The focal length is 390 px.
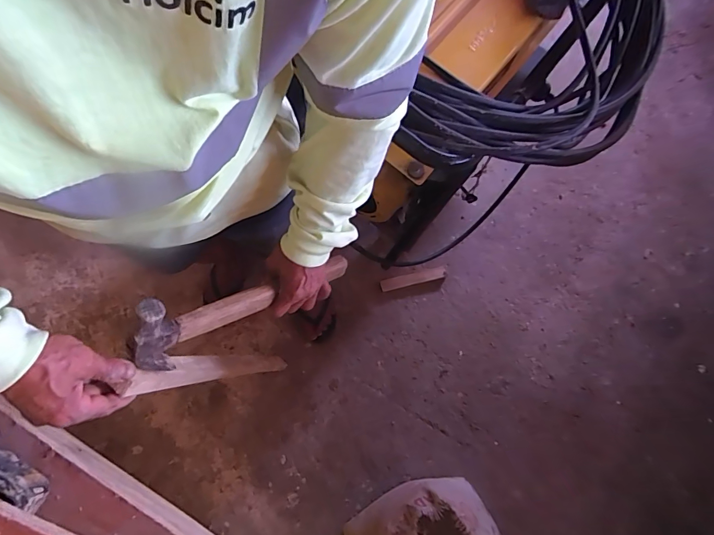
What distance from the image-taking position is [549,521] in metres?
1.06

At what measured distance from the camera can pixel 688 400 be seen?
1.19 metres

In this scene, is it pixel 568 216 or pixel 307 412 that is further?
pixel 568 216

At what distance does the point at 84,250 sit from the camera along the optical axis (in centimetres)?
116.2

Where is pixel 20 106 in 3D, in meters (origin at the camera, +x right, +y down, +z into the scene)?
(-0.175, -0.083, 0.199)

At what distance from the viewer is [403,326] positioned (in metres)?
1.21

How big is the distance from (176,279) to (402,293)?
0.69m

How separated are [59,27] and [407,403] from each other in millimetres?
1127

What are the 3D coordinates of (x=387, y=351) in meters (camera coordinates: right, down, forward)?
(0.088, 0.255, 1.182)

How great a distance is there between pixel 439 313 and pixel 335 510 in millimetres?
630

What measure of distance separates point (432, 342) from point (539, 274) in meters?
0.42

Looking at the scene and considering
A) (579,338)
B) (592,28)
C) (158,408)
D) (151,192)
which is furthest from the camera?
(579,338)

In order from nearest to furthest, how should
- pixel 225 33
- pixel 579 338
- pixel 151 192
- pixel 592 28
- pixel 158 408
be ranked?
1. pixel 225 33
2. pixel 151 192
3. pixel 592 28
4. pixel 158 408
5. pixel 579 338

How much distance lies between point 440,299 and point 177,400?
83.3 cm

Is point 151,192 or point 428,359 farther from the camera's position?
point 428,359

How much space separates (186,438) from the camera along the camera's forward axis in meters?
1.06

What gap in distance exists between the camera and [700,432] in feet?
3.79

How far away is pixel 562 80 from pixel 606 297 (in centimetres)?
71.7

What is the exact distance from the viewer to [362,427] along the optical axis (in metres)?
1.12

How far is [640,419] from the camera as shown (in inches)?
45.69

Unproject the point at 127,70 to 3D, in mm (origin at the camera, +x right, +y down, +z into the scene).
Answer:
(-131, -112, 221)

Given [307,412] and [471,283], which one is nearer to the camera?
[307,412]

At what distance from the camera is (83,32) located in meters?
0.19
